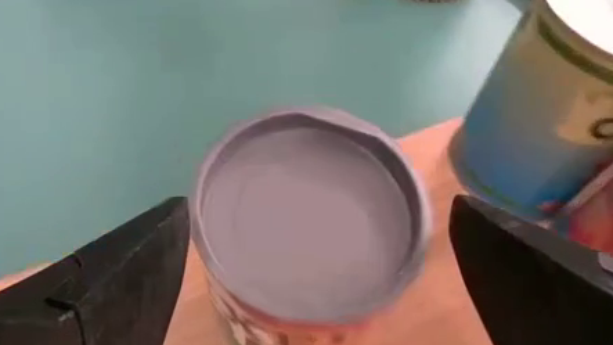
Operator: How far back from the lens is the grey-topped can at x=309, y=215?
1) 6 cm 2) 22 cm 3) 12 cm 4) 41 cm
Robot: 3)
